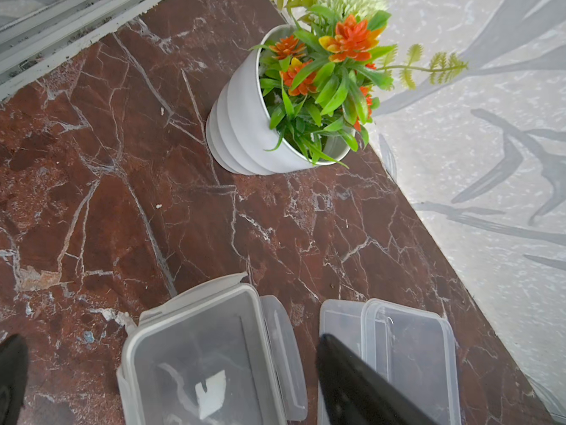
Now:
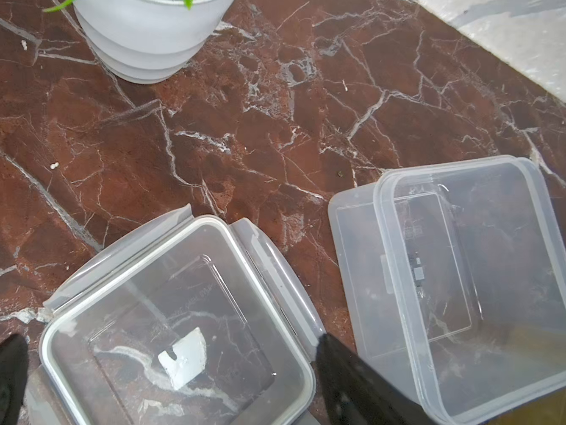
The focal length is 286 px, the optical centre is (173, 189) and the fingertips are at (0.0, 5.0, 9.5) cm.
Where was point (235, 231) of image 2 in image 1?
[262, 303]
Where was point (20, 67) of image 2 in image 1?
[155, 125]
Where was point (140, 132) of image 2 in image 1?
[218, 204]
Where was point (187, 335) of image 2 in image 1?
[216, 374]
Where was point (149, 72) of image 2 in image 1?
[239, 166]
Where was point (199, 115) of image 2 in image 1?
[257, 207]
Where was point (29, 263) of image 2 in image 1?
[122, 273]
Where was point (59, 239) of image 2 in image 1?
[146, 263]
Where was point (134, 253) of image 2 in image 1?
[201, 297]
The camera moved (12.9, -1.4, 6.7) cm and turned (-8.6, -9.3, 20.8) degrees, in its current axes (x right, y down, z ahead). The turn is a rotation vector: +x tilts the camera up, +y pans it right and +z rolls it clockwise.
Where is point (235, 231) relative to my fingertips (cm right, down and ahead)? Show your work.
Same point in image 1: (262, 303)
Lens distortion: small
Corrected for the turn = (262, 303) rotated by (8.6, 9.3, -20.8) degrees = (340, 215)
Parallax in x = 340 - 235 = 105 px
Pixels from centre = 340 - 173 = 167 px
Depth = (focal length × move right - pixels from centre × move ahead) / parallax = (286 × 12.9 - 167 × 6.7) / 105 = (3689.4 - 1118.9) / 105 = 2570.5 / 105 = 24.5 cm
Right of the camera ≈ 5.3 cm
Down from the camera ≈ 3.4 cm
Offset = (right, down, depth) - fingertips = (5.3, 3.4, 24.5) - (0.0, 5.0, 9.5) = (5.3, -1.6, 15.0) cm
Between the fingers? no
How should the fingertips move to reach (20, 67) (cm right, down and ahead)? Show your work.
Same point in image 1: (155, 125)
Lens distortion: small
Corrected for the turn = (155, 125) rotated by (8.6, 9.3, -20.8) degrees = (170, 82)
Parallax in x = 170 - 20 = 150 px
Pixels from centre = 170 - 173 = -3 px
Depth = (focal length × move right - pixels from centre × move ahead) / parallax = (286 × 12.9 - (-3) × 6.7) / 150 = (3689.4 - (-20.1)) / 150 = 3709.5 / 150 = 24.7 cm
Right of the camera ≈ -13.3 cm
Down from the camera ≈ -9.9 cm
Offset = (right, down, depth) - fingertips = (-13.3, -9.9, 24.7) - (0.0, 5.0, 9.5) = (-13.3, -14.9, 15.2) cm
Between the fingers? no
